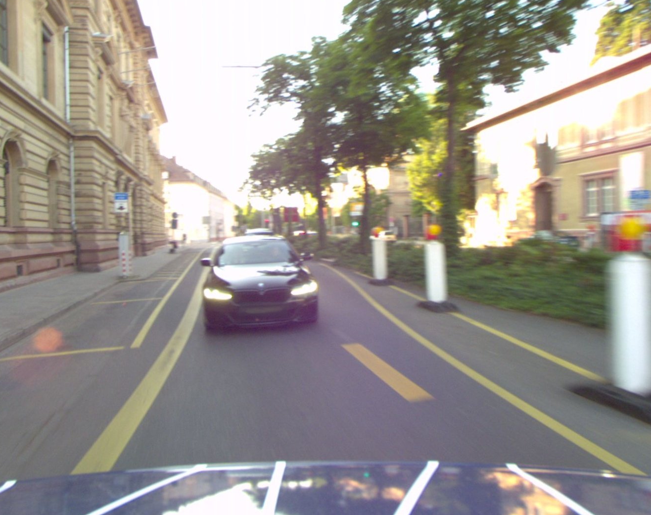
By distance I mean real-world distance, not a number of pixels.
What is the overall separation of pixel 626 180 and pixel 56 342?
29683 mm

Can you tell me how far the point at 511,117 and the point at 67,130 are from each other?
31.8 m

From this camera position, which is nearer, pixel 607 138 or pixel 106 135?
pixel 106 135

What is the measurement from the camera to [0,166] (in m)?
12.6

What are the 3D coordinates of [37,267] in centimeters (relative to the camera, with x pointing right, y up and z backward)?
(-908, -31, -1329)

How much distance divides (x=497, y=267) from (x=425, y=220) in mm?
42047

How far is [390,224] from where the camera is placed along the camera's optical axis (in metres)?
62.3

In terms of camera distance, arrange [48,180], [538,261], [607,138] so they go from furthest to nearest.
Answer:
[607,138]
[48,180]
[538,261]

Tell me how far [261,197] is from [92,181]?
29.8 m

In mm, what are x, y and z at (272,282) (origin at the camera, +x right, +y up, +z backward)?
(-824, -360, -6605)

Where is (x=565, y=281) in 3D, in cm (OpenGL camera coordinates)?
(437, -42, -888)

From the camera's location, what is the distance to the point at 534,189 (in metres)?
34.1

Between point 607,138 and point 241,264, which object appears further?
point 607,138

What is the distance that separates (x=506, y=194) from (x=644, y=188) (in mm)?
12002

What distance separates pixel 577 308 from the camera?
23.5ft

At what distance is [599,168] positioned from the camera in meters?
28.8

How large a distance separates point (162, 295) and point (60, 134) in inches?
339

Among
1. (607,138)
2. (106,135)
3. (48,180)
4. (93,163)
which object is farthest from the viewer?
(607,138)

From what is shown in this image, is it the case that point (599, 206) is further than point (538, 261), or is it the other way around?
point (599, 206)

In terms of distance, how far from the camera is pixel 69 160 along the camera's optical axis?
55.8 feet

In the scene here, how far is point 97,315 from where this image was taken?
9.59 m

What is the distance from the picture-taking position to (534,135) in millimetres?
33864

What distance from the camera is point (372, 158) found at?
57.4 feet
